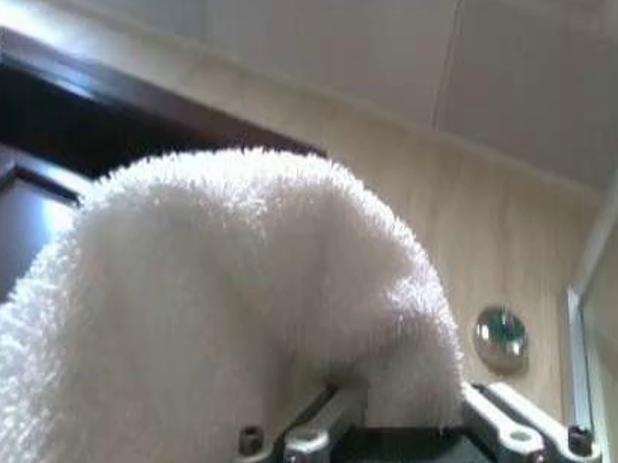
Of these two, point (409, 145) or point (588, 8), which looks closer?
point (588, 8)

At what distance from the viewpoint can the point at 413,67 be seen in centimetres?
116.2

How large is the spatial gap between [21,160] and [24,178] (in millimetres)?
40

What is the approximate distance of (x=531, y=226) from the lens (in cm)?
102.2

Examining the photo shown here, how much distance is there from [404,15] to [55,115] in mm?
829

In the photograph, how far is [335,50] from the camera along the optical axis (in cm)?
122.6

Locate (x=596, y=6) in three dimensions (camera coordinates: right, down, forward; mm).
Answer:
(607, -358, 955)

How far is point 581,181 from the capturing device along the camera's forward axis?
3.636ft

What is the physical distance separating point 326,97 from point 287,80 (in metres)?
0.114

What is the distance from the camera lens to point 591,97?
3.369 feet

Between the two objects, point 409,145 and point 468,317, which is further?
point 409,145

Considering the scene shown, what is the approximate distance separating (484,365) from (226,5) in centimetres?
94.0

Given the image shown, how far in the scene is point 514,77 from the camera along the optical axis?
107.6cm

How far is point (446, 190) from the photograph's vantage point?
3.533 feet

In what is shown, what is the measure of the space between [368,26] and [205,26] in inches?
17.90

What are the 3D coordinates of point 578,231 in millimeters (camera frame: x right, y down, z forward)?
(592, 0, 1011)

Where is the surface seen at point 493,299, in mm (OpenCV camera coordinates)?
(339, 92, 867)

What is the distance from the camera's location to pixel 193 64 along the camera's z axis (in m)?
1.333

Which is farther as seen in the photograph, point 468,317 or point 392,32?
point 392,32

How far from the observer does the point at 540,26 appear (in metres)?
1.012

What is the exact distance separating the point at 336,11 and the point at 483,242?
55.2 cm
